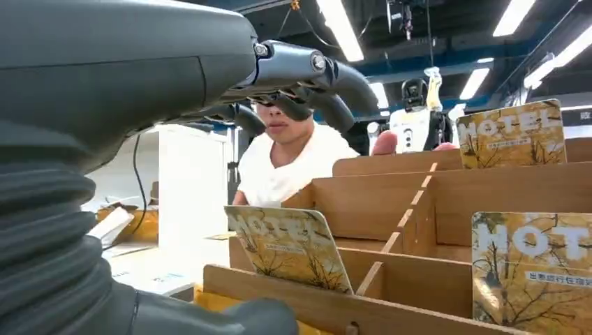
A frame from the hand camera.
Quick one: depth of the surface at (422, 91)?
1.89 m.
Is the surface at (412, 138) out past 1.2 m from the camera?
yes
